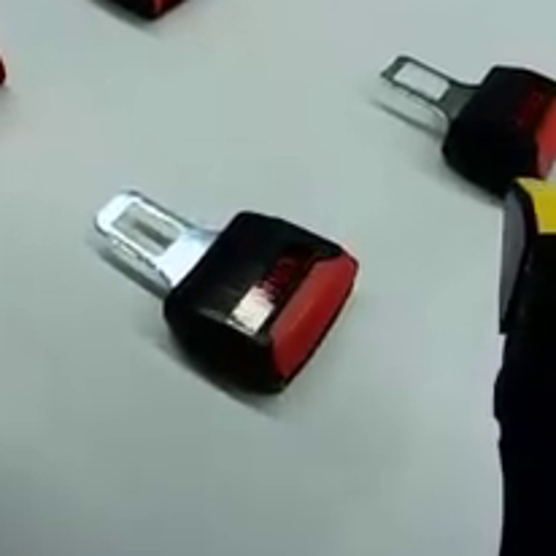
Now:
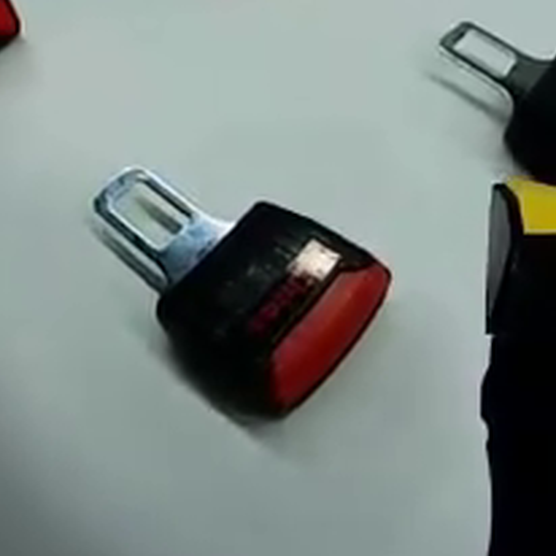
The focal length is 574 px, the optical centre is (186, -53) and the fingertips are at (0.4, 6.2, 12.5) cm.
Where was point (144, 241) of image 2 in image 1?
[142, 254]
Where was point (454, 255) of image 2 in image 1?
[408, 249]
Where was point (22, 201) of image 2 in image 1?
[25, 228]
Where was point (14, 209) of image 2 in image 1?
[19, 235]
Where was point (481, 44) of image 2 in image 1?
[417, 74]
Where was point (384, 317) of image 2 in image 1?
[355, 298]
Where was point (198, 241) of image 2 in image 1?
[190, 250]
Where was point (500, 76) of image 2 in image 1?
[435, 100]
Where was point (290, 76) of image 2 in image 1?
[251, 109]
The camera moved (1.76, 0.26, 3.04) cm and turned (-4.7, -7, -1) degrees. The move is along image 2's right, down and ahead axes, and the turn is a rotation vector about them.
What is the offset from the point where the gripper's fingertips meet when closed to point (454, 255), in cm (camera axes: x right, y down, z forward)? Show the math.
Match in image 1: (408, 249)
Lens distortion: large, but it has little effect on this depth
Without the rotation = (408, 249) rotated by (4.7, 7, 1) degrees = (477, 210)
Disparity in y = 210 - 255 = -45 px
Pixels from centre = 210 - (-53) = 263 px
Depth = (focal length * move down - pixels from centre * move ahead) / disparity = (574 * 0.26 - 263 * 3.04) / (-45) = (149.24 - 799.52) / (-45) = -650.28 / (-45) = 14.5 cm
Right of the camera ≈ 8.3 cm
Down from the camera ≈ 9.6 cm
Offset = (right, down, depth) - fingertips = (8.3, 9.6, 14.5) - (0.4, 6.2, 12.5) = (7.9, 3.4, 2.0) cm
Is that point where the fingertips would close? no
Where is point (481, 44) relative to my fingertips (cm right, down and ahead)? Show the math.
Match in image 1: (417, 74)
Lens distortion: too large to triangulate
Depth ≈ 20.0 cm
Right of the camera ≈ 11.5 cm
Down from the camera ≈ 3.8 cm
Offset = (right, down, depth) - fingertips = (11.5, 3.8, 20.0) - (0.4, 6.2, 12.5) = (11.1, -2.4, 7.5) cm
Is that point where the fingertips would close? no
